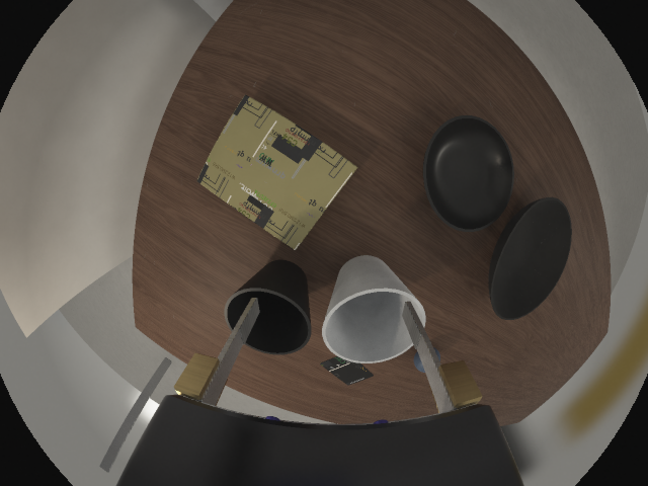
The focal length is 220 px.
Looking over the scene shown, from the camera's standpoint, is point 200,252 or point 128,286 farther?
point 128,286

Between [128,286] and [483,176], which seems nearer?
[483,176]

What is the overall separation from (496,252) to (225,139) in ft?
1.007

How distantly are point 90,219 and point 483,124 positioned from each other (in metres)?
0.668

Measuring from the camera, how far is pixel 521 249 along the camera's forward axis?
0.221 meters

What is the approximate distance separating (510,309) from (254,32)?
481 millimetres

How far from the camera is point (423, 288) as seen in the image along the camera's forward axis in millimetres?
252

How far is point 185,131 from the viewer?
19.4 cm

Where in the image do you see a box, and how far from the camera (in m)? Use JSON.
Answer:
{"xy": [274, 171], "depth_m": 0.187}

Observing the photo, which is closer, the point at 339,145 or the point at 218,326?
the point at 339,145

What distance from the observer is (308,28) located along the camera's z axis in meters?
0.149

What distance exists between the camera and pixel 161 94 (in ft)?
0.965

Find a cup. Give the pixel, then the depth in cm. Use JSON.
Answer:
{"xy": [370, 314], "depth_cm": 23.7}

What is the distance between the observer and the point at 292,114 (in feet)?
0.619

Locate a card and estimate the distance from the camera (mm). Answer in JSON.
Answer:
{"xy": [346, 370], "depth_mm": 316}

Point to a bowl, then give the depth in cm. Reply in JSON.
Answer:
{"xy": [468, 173], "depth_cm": 19.4}

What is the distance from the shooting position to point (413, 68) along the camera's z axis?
0.528ft

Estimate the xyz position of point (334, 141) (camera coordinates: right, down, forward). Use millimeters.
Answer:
(10, -100, 197)

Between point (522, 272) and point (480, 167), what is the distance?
7.45 inches

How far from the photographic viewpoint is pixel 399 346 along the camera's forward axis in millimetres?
184

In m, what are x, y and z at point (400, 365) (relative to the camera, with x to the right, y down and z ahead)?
(0.128, 0.205, 0.310)
